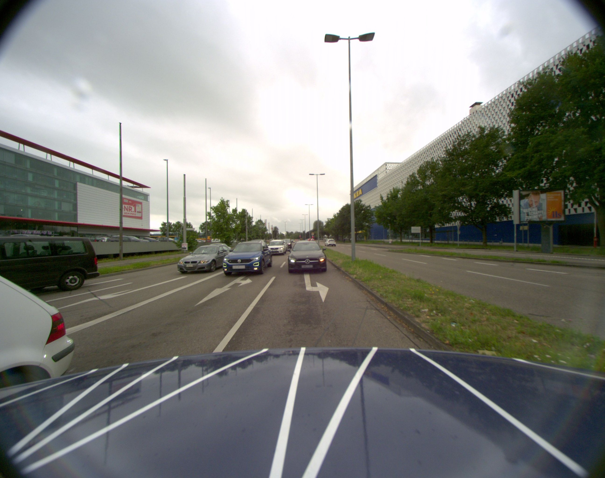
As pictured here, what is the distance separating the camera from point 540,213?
17507 millimetres

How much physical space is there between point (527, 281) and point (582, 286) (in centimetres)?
122

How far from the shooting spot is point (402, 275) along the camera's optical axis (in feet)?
29.0

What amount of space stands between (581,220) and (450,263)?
34.0 metres

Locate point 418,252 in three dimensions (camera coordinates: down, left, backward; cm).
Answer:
(106, -1142, -2106)

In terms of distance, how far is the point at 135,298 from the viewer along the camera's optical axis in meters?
6.69

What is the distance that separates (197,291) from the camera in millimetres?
7402

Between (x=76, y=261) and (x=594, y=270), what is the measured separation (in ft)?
75.5

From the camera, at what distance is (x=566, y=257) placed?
15.1 meters

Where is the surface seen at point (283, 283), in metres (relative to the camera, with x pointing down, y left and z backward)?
(1.62, 0.80, -8.17)

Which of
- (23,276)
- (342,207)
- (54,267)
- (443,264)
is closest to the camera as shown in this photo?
(23,276)

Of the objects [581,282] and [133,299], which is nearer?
[133,299]

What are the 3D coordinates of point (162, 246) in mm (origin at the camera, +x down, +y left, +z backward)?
(770, 20422, -30718)

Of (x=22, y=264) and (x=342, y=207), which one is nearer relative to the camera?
(x=22, y=264)

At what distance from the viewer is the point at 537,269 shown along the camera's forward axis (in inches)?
420

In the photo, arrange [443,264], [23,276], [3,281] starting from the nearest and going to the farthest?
[3,281] → [23,276] → [443,264]

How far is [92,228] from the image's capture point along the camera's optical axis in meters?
75.4

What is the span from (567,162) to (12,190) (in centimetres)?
10394

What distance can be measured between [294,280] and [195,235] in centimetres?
2700

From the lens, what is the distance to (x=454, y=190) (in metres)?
29.0

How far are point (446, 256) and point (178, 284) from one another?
1935cm

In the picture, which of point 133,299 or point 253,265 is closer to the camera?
point 133,299

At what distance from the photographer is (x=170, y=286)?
27.3 ft
